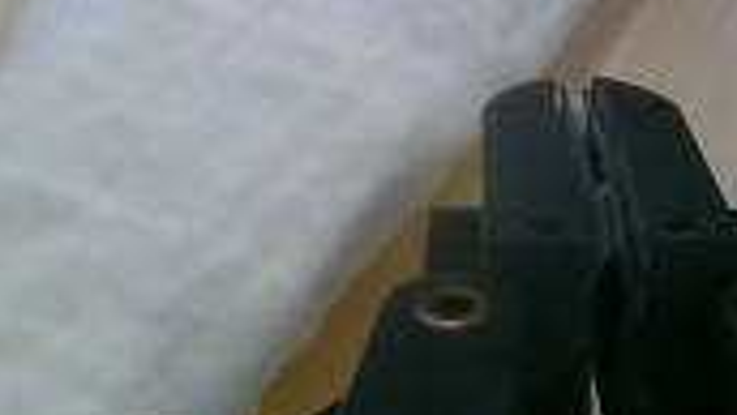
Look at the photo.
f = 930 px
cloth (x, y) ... (199, 164)
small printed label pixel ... Not in the image
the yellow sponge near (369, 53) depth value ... No yellow sponge in this image
